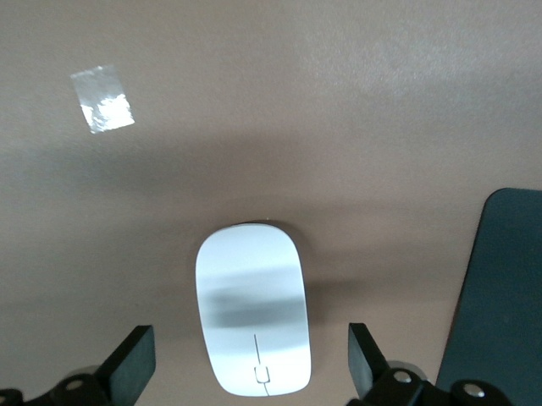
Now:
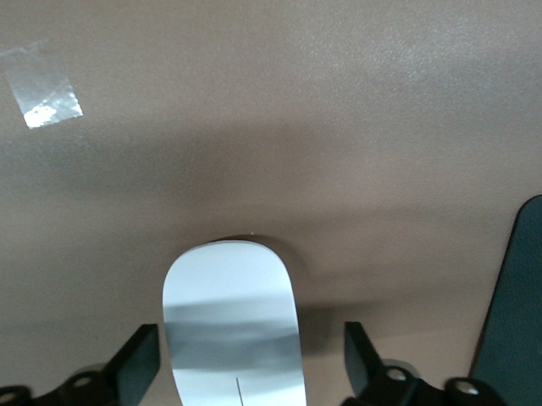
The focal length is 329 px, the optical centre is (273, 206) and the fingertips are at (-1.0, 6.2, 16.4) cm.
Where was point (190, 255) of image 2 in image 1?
[217, 235]
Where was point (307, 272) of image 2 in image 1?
[313, 251]
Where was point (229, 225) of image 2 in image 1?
[249, 211]
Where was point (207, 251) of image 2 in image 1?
[230, 232]
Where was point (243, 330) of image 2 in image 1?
[259, 297]
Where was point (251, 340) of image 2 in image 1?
[266, 305]
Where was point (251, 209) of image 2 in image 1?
[266, 198]
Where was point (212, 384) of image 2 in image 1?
[235, 340]
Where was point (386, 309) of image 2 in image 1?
[377, 283]
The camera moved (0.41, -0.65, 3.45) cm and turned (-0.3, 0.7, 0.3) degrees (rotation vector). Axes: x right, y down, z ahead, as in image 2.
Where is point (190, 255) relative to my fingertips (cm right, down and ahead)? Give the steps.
In image 1: (217, 235)
Lens distortion: small
With the camera's turn undone = (217, 235) rotated by (0.3, -0.7, -0.3) degrees = (213, 234)
Disparity in x = 213 - 190 = 23 px
Pixels from centre = 213 - 273 = -60 px
Depth = (focal length × move right - pixels from centre × move ahead) / disparity = (329 × 0.41 - (-60) × 3.45) / 23 = (134.89 - (-207)) / 23 = 341.89 / 23 = 14.9 cm
Right of the camera = (x - centre x) × depth / focal length = (190 - 273) × 14.9 / 329 = -3.8 cm
Down from the camera = (y - centre y) × depth / focal length = (255 - 206) × 14.9 / 329 = 2.2 cm
Offset = (right, down, depth) - fingertips = (-3.8, 2.2, 14.9) - (-1.0, 6.2, 16.4) = (-2.8, -4.0, -1.5) cm
Between the fingers? no
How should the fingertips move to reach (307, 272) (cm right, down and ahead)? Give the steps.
In image 1: (313, 251)
Lens distortion: small
With the camera's turn undone = (313, 251) rotated by (0.3, -0.7, -0.3) degrees = (309, 249)
Disparity in y = 249 - 272 = -23 px
Pixels from centre = 249 - 206 = 43 px
Depth = (focal length × move down - pixels from centre × move ahead) / disparity = (329 × (-0.65) - 43 × 3.45) / (-23) = (-213.85 - 148.35) / (-23) = -362.2 / (-23) = 15.7 cm
Right of the camera = (x - centre x) × depth / focal length = (307 - 273) × 15.7 / 329 = 1.6 cm
Down from the camera = (y - centre y) × depth / focal length = (272 - 206) × 15.7 / 329 = 3.1 cm
Offset = (right, down, depth) - fingertips = (1.6, 3.1, 15.7) - (-1.0, 6.2, 16.4) = (2.6, -3.1, -0.7) cm
Between the fingers? no
